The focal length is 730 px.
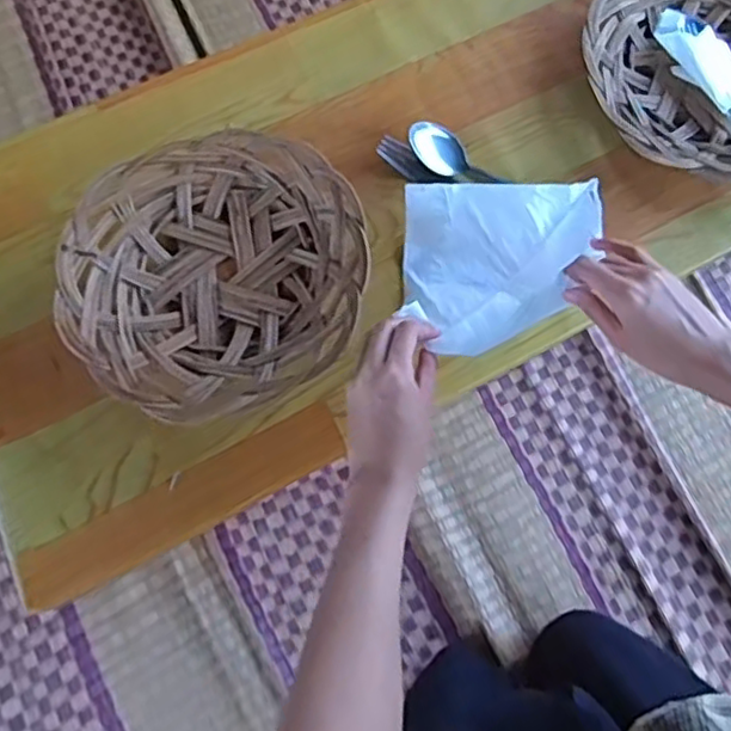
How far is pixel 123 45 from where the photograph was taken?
101.1 cm

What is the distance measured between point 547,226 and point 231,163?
0.281 metres

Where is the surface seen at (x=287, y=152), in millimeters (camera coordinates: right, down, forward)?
(-67, -187, 619)

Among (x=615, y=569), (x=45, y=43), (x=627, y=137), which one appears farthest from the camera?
(x=45, y=43)

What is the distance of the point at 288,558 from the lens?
90.5 cm

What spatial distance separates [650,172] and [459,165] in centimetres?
17.6

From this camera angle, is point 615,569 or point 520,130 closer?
point 520,130

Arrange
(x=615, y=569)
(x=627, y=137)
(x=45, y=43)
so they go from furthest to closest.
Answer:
(x=45, y=43)
(x=615, y=569)
(x=627, y=137)

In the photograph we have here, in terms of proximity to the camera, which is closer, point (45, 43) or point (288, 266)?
point (288, 266)

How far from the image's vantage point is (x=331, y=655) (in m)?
0.424

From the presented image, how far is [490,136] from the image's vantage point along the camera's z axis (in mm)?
636

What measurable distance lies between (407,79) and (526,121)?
121 millimetres

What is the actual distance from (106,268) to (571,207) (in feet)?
1.286

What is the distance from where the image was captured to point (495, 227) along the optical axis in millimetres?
609

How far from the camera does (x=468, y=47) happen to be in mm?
654

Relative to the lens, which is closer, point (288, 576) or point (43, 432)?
point (43, 432)

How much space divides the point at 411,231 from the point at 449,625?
0.476 m

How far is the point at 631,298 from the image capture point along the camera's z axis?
18.64 inches

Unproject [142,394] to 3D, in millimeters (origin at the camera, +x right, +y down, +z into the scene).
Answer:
(-165, 15, 591)

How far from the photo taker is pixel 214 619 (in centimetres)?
90.0

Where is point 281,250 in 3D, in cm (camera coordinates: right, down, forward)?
(-7.1, -10.4, 63.6)

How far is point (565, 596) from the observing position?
879mm

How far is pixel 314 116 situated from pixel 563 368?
1.479ft
